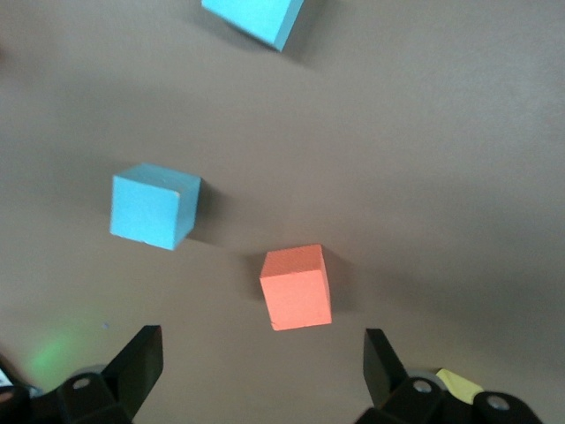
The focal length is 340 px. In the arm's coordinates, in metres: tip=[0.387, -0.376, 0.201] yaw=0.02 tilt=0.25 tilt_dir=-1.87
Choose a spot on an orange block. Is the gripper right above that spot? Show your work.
Orange block: at (297, 286)
Where the gripper would land: (290, 211)
Gap right in the image ≈ 0.010 m
Gap up in the image ≈ -0.056 m
Image right, in the arm's axes = (cos(yaw), sin(yaw)) = (cos(0.02), sin(0.02)) = (1.000, 0.020)
Image up, in the arm's axes = (-sin(yaw), cos(yaw)) = (-0.020, 1.000)
Move = gap right * image right + gap up * image up = 0.010 * (1.000, 0.020) + (-0.056) * (-0.020, 1.000) = (0.011, -0.056) m
Goal = tip + move = (0.387, -0.376) + (0.011, -0.056) = (0.398, -0.432) m
Length of the move = sqrt(0.011^2 + (-0.056)^2) = 0.057 m
Lined up (within 0.02 m)? 0.057 >= 0.02, so no
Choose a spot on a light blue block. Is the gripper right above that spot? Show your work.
Light blue block: at (152, 206)
Where the gripper would land: (290, 211)
Gap right in the image ≈ -0.122 m
Gap up in the image ≈ 0.023 m
Image right, in the arm's axes = (cos(yaw), sin(yaw)) = (cos(0.02), sin(0.02)) = (1.000, 0.020)
Image up, in the arm's axes = (-sin(yaw), cos(yaw)) = (-0.020, 1.000)
Move = gap right * image right + gap up * image up = -0.122 * (1.000, 0.020) + 0.023 * (-0.020, 1.000) = (-0.122, 0.021) m
Goal = tip + move = (0.387, -0.376) + (-0.122, 0.021) = (0.265, -0.355) m
Length of the move = sqrt((-0.122)^2 + 0.021^2) = 0.124 m
Lined up (within 0.02 m)? 0.124 >= 0.02, so no
